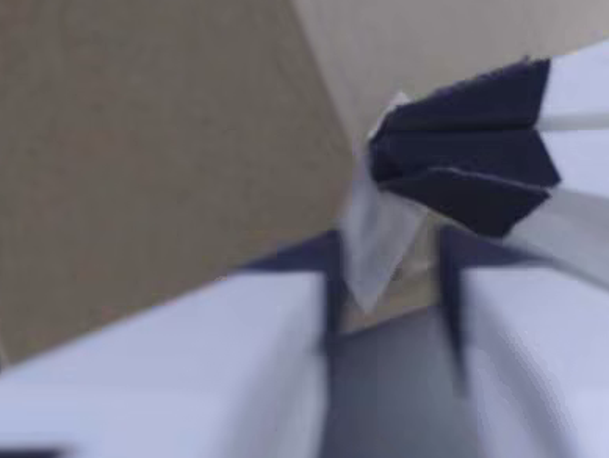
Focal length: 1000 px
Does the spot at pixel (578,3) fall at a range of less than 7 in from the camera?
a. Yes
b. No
b
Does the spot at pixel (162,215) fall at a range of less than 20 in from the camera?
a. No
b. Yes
b
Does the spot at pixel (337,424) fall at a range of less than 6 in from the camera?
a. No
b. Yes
a
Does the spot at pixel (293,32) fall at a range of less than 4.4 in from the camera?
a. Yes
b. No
b
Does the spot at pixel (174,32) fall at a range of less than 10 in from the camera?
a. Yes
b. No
a
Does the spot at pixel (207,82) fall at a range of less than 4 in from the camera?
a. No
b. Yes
a
